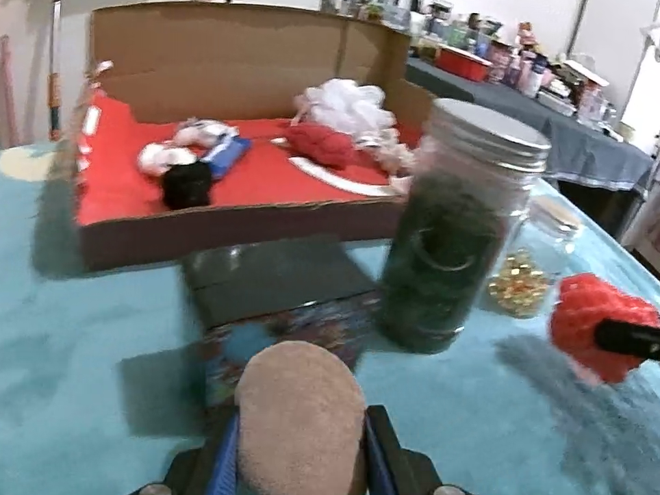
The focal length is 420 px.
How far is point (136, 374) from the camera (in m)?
0.185
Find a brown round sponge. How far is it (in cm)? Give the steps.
Location: (298, 396)
Edges: (239, 429), (362, 427)
Size in pixels = √((362 - 239)² + (429 - 427)²) = 123 px
Real size ≈ 3.4 cm
Distance from the camera = focal length · real size / size in pixels = 420 · 3.4 / 123 = 11.6 cm
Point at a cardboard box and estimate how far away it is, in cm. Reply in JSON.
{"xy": [183, 59], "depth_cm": 37.4}
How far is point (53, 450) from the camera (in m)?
0.147
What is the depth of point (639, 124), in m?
1.308
